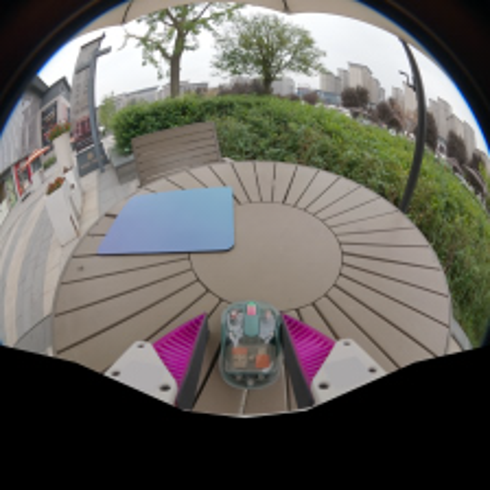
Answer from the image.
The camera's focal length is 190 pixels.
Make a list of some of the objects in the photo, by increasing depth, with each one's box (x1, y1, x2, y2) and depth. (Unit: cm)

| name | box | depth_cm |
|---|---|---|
| blue mouse pad | [98, 188, 234, 254] | 33.8 |
| brown slatted chair | [131, 122, 221, 186] | 86.8 |
| green tree | [302, 92, 319, 105] | 384.5 |

